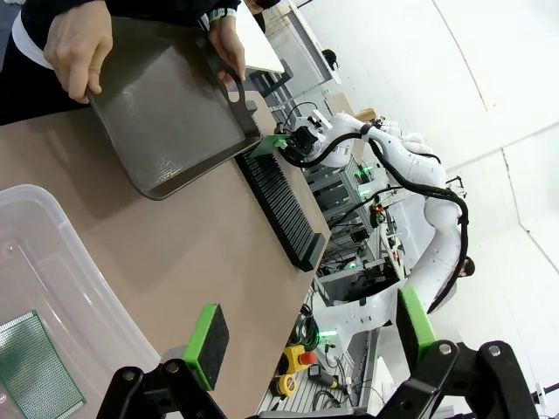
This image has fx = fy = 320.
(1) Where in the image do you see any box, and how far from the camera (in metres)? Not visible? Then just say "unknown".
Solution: x=74, y=318, 0.30 m
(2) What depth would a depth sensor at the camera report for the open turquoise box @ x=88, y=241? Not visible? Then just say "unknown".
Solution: unknown
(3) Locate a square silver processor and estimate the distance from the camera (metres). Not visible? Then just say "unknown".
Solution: unknown
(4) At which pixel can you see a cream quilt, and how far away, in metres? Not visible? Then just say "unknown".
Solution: unknown
